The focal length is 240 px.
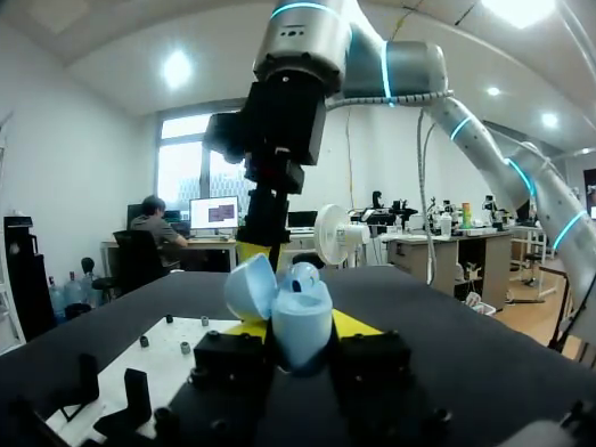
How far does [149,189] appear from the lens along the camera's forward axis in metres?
2.855

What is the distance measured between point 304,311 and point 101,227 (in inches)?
114.49

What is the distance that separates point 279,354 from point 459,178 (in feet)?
11.483

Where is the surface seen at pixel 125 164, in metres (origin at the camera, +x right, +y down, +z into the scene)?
(-2.213, -0.747, 2.435)

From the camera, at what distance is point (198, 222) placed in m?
2.389

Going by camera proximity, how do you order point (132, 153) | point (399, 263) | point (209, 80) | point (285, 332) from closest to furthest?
point (285, 332)
point (399, 263)
point (209, 80)
point (132, 153)

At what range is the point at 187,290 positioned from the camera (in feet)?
1.617

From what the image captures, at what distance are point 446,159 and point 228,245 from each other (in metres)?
2.899

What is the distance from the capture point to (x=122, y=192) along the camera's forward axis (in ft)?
7.835

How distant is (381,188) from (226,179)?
6.326 feet

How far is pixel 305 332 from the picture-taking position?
86mm

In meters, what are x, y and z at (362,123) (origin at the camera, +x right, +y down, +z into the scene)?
(0.826, -1.272, 2.796)

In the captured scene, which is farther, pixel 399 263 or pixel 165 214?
pixel 165 214

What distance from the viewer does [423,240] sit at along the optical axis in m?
1.363

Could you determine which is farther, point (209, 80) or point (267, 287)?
point (209, 80)

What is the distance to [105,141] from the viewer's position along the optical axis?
2008 mm

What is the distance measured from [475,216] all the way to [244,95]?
349.8cm

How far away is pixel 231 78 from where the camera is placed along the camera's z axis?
2.244 meters

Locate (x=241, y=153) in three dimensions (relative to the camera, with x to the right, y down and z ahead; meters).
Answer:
(-0.053, -0.066, 0.214)

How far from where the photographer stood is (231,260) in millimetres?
2180

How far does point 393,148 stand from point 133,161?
3.406 meters

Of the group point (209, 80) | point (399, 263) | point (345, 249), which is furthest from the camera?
point (209, 80)

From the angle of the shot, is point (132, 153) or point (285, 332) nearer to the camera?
point (285, 332)
